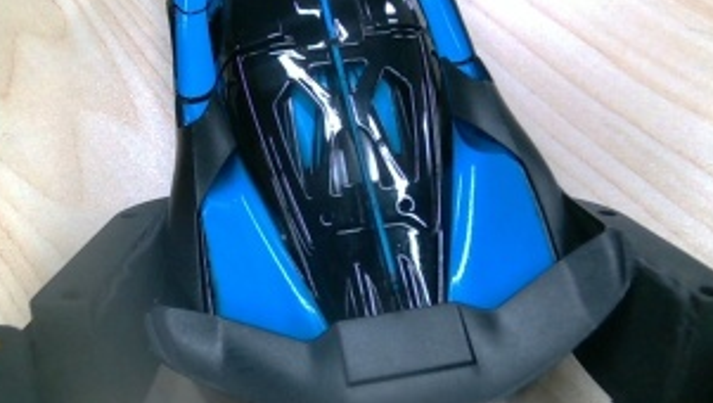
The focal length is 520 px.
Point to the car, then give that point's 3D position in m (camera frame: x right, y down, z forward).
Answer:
(347, 138), at (-0.002, -0.009, 0.076)

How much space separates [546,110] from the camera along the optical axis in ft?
0.432

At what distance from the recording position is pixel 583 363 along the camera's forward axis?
8.7cm

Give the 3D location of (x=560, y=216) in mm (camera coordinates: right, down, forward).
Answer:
(29, 2, 76)

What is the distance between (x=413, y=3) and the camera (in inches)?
3.52

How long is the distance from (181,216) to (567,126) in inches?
3.83

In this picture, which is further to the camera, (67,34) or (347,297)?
(67,34)

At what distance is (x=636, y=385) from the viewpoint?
0.073 metres

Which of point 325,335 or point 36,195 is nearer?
point 325,335

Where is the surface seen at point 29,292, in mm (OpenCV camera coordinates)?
(-68, 19, 101)

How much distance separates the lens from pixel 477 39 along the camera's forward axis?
0.143m

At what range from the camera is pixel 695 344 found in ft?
0.210

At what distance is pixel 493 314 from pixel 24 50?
0.139 metres

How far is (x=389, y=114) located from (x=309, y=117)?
0.012 m

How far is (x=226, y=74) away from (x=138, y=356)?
45 millimetres

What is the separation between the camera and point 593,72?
139 mm

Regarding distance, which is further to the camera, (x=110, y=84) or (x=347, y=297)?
(x=110, y=84)

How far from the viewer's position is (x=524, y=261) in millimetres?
71
